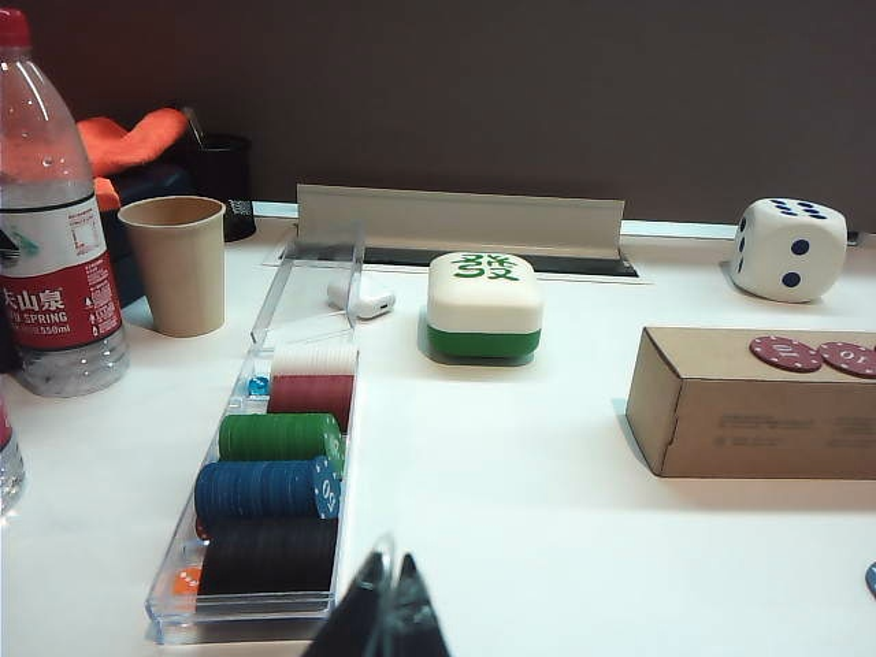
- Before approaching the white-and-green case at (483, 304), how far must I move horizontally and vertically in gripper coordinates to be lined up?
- To line the gripper up with the white-and-green case at (483, 304) in its own frame, it should move 3.1 cm to the right and 12.2 cm down.
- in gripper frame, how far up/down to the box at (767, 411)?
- The gripper's vertical error to the box at (767, 411), expressed in its own frame, is 13.0 cm down.
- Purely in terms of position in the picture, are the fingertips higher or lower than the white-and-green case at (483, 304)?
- The fingertips are lower in the picture.
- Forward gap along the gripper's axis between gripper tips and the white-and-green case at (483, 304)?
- 33.8 cm from the fingertips.
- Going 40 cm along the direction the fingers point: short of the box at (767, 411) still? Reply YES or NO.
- NO
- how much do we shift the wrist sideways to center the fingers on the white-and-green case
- Roughly 3.1 cm to the right for the white-and-green case.
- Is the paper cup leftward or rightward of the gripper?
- The paper cup? left.
